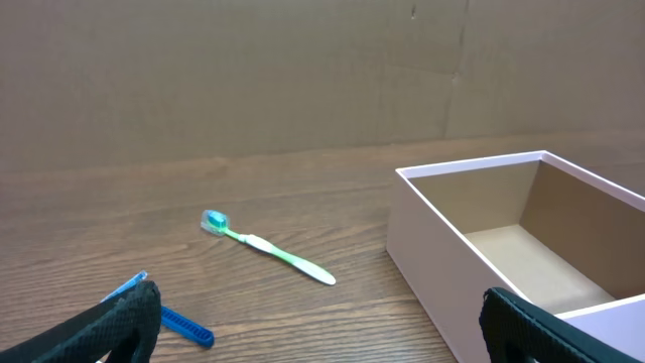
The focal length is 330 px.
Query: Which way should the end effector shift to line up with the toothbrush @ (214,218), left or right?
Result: Left
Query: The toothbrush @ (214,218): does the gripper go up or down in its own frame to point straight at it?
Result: Down
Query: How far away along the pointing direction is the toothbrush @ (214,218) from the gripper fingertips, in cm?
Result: 26.3 cm
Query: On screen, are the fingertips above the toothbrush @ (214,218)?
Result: No
